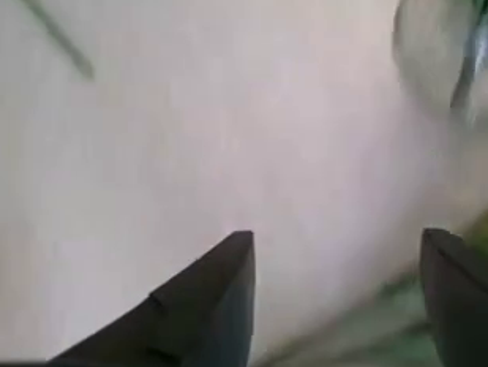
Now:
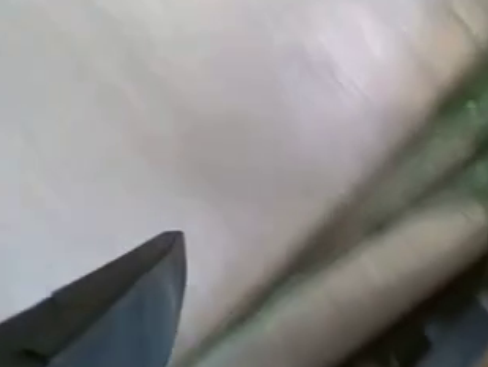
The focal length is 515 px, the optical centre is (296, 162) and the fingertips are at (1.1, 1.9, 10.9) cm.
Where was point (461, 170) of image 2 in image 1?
[390, 343]
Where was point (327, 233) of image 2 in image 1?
[280, 359]
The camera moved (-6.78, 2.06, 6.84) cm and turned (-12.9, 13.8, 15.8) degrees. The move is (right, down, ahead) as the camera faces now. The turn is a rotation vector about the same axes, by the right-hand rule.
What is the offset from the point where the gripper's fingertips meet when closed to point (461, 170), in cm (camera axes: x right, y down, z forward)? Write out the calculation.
In image 1: (390, 343)
Lens distortion: small
Corrected for the turn = (390, 343) rotated by (12.9, -13.8, -15.8) degrees = (292, 205)
Shift in x = 292 - 461 = -169 px
Pixels from centre = 292 - 296 = -4 px
Depth = (focal length × move right - pixels from centre × move ahead) / shift = (515 × (-6.78) - (-4) × 6.84) / (-169) = (-3491.7 - (-27.36)) / (-169) = -3464.34 / (-169) = 20.5 cm
Right of the camera = (x - centre x) × depth / focal length = (461 - 296) × 20.5 / 515 = 6.6 cm
Down from the camera = (y - centre y) × depth / focal length = (170 - 162) × 20.5 / 515 = 0.3 cm
Offset = (right, down, depth) - fingertips = (6.6, 0.3, 20.5) - (1.1, 1.9, 10.9) = (5.5, -1.6, 9.6) cm
Is that point where the fingertips would close? no
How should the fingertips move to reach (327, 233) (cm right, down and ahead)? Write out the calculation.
In image 1: (280, 359)
Lens distortion: small
Corrected for the turn = (280, 359) rotated by (12.9, -13.8, -15.8) degrees = (196, 253)
Shift in x = 196 - 327 = -131 px
Pixels from centre = 196 - 296 = -100 px
Depth = (focal length × move right - pixels from centre × move ahead) / shift = (515 × (-6.78) - (-100) × 6.84) / (-131) = (-3491.7 - (-684)) / (-131) = -2807.7 / (-131) = 21.4 cm
Right of the camera = (x - centre x) × depth / focal length = (327 - 296) × 21.4 / 515 = 1.3 cm
Down from the camera = (y - centre y) × depth / focal length = (233 - 162) × 21.4 / 515 = 3.0 cm
Offset = (right, down, depth) - fingertips = (1.3, 3.0, 21.4) - (1.1, 1.9, 10.9) = (0.2, 1.1, 10.5) cm
Is that point where the fingertips would close? no
